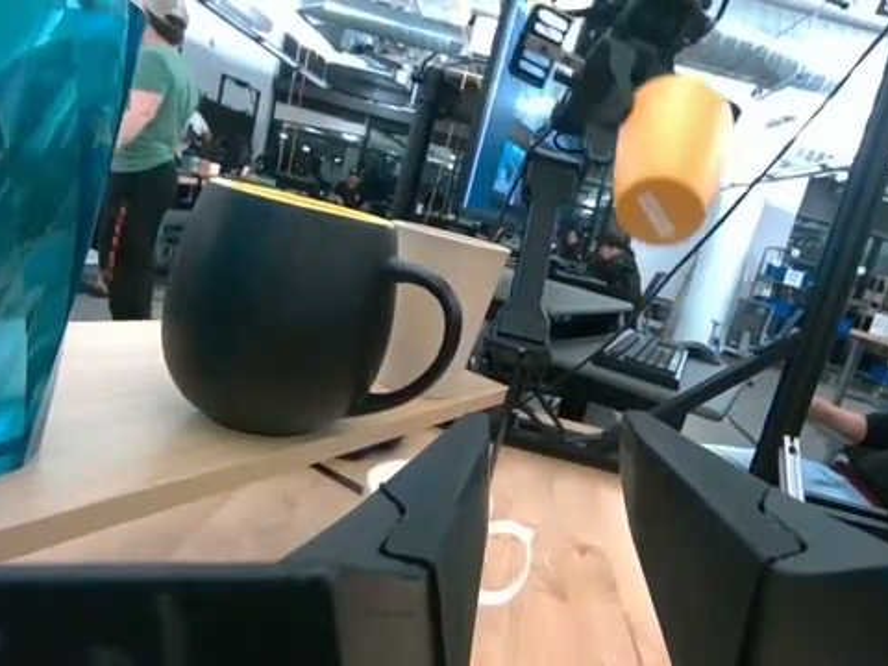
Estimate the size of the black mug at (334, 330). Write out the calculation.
True span ≈ 12.6 cm
Edge pixels: (167, 286), (449, 361)
Apparent span = sqrt((449 - 167)^2 + (361 - 286)^2) = 292 px
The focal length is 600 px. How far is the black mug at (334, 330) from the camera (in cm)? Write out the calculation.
Depth = focal length * true span / apparent span = 600 * 12.6 / 292 = 25.9 cm
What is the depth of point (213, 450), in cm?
25.0
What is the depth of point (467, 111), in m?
1.35
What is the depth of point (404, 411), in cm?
35.9
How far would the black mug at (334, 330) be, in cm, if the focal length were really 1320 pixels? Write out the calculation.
Depth = focal length * true span / apparent span = 1320 * 12.6 / 292 = 57.0 cm
